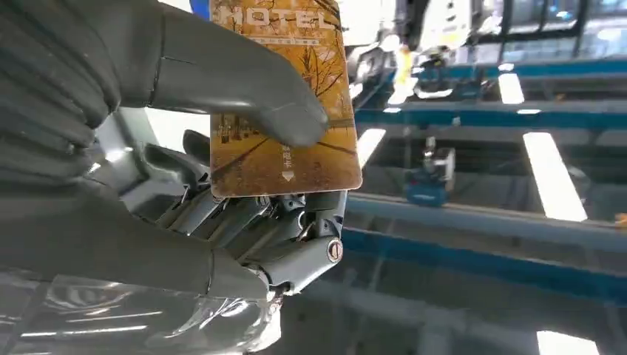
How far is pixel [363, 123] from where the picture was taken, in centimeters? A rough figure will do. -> It's 448 centimeters away.
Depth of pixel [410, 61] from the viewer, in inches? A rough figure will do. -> It's 72 inches away.
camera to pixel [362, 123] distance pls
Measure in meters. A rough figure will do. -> It's roughly 4.48 meters from the lens.
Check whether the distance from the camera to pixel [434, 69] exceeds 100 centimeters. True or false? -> True
